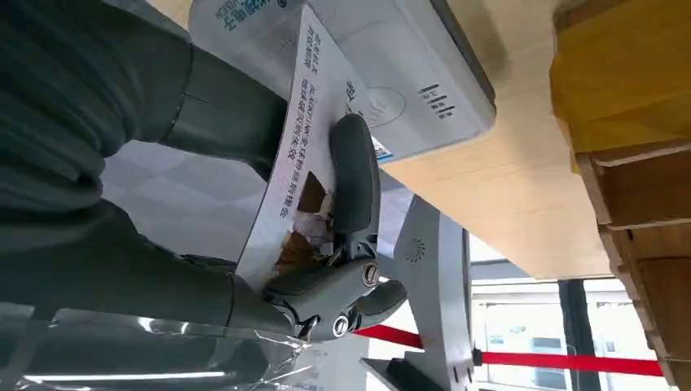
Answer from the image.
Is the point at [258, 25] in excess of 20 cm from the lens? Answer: no
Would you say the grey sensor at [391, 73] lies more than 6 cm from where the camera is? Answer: yes
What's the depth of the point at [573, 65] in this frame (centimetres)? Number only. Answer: 13.1
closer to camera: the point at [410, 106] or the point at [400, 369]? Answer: point at [410, 106]
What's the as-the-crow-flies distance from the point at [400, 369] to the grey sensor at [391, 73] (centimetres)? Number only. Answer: 125.0
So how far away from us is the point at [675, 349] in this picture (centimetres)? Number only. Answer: 17.4
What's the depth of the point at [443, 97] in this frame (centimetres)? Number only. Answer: 15.1
